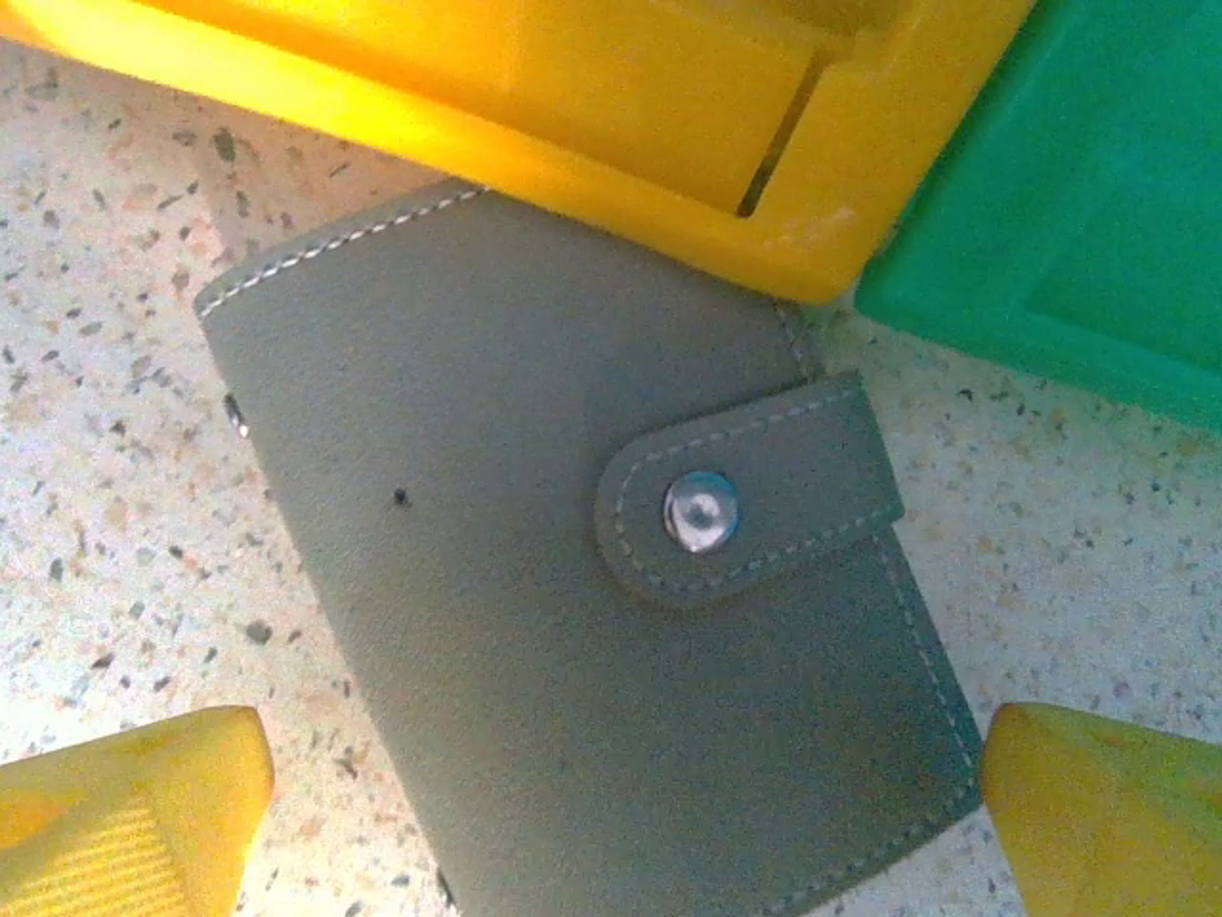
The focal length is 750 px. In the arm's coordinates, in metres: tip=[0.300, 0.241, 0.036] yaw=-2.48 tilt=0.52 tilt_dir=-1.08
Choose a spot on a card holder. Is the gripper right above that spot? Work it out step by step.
Card holder: pixel (554, 650)
Going straight down, the gripper lands at: (623, 738)
Gap right in the picture ≈ -0.009 m
Gap up in the picture ≈ 0.012 m
Picture right, in the arm's axes = (cos(yaw), sin(yaw)) = (cos(-2.48), sin(-2.48)) = (-0.789, -0.614)
Picture up, in the arm's axes = (-sin(yaw), cos(yaw)) = (0.614, -0.789)
Move = gap right × picture right + gap up × picture up = -0.009 × (-0.789, -0.614) + 0.012 × (0.614, -0.789) = (0.014, -0.004) m
New position = tip + move = (0.300, 0.241) + (0.014, -0.004) = (0.314, 0.237) m
Distance to move = √(0.014² + (-0.004)²) = 0.015 m
Lined up (within 0.02 m)? 0.015 < 0.02, so yes
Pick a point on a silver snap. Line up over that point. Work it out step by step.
Silver snap: pixel (701, 512)
Going straight down, the gripper lands at: (623, 738)
Gap right in the picture ≈ 0.010 m
Gap up in the picture ≈ 0.029 m
Picture right, in the arm's axes = (cos(yaw), sin(yaw)) = (cos(-2.48), sin(-2.48)) = (-0.789, -0.614)
Picture up, in the arm's axes = (-sin(yaw), cos(yaw)) = (0.614, -0.789)
Move = gap right × picture right + gap up × picture up = 0.010 × (-0.789, -0.614) + 0.029 × (0.614, -0.789) = (0.010, -0.029) m
New position = tip + move = (0.300, 0.241) + (0.010, -0.029) = (0.310, 0.212) m
Distance to move = √(0.010² + (-0.029)²) = 0.031 m
Already lined up (within 0.02 m)? 0.031 ≥ 0.02, so no
